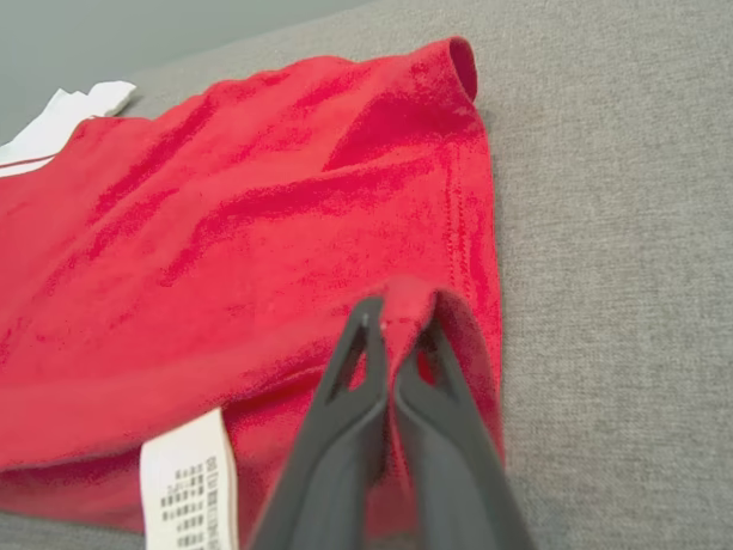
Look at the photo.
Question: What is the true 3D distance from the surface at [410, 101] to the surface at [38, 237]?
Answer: 8.9 in.

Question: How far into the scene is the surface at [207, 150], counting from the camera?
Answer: 11.7 in.

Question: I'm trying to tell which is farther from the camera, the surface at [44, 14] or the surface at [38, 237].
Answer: The surface at [44, 14].

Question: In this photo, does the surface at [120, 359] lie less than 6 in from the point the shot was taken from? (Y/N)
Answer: N.

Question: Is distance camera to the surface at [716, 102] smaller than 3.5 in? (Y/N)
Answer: N.

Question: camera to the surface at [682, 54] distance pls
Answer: 9.2 in.

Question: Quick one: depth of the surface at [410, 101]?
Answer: 8.9 in.

